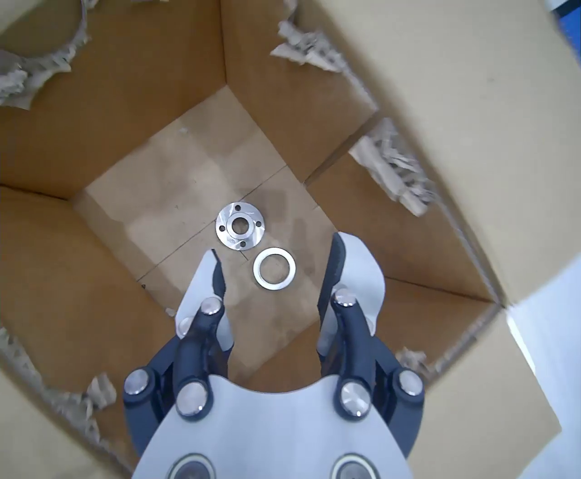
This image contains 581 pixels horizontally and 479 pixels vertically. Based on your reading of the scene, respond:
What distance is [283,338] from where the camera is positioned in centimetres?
27.9

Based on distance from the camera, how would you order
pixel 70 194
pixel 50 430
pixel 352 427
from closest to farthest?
pixel 352 427 → pixel 50 430 → pixel 70 194

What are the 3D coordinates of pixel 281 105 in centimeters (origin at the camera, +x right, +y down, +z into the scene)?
(-0.4, -12.6, 19.3)

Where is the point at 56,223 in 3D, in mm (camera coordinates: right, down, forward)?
(-217, -21, 198)

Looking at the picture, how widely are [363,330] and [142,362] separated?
19.3cm

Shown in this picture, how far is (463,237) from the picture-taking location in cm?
12.9

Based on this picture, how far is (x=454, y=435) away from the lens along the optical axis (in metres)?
0.136

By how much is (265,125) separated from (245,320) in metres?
0.231

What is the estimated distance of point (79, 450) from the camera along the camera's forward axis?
107 millimetres

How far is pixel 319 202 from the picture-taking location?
0.895ft

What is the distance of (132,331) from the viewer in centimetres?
19.6

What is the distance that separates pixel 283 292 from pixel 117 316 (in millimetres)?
169

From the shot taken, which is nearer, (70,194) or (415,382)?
(415,382)

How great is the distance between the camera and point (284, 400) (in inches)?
2.59

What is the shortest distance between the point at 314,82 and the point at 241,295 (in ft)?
0.743

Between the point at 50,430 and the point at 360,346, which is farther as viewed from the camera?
the point at 50,430

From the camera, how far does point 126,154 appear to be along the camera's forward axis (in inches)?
9.51

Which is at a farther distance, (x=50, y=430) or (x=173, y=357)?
(x=50, y=430)

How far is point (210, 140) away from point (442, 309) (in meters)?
0.286

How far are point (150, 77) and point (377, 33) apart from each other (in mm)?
181

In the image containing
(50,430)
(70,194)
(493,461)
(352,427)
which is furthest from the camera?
(70,194)

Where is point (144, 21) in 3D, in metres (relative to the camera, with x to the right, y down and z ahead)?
(-0.095, -0.153, 0.132)

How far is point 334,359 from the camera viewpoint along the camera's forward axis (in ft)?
0.247
